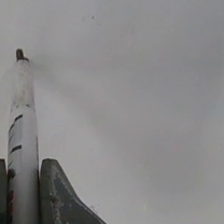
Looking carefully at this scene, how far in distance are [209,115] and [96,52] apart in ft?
0.207

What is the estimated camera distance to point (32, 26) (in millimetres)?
172

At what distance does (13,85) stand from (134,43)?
5.0 cm

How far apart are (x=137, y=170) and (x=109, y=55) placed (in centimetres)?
7.7

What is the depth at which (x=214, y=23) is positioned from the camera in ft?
0.590

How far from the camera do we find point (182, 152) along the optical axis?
0.233 m

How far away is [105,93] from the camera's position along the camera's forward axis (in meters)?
0.201

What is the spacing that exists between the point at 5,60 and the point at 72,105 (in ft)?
0.123

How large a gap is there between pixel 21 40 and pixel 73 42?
0.020 metres

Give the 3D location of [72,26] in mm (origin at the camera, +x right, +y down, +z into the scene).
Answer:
(-15, -32, 174)

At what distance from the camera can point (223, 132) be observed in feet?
0.735

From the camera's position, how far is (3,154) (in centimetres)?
22.4

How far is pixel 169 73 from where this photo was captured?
7.71 inches

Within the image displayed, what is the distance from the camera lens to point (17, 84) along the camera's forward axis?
0.572 feet

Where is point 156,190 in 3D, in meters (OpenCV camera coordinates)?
(0.022, 0.041, 0.253)

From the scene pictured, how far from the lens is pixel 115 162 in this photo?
23.4 centimetres

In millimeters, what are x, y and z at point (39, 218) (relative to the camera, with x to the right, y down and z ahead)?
(-15, 22, 95)
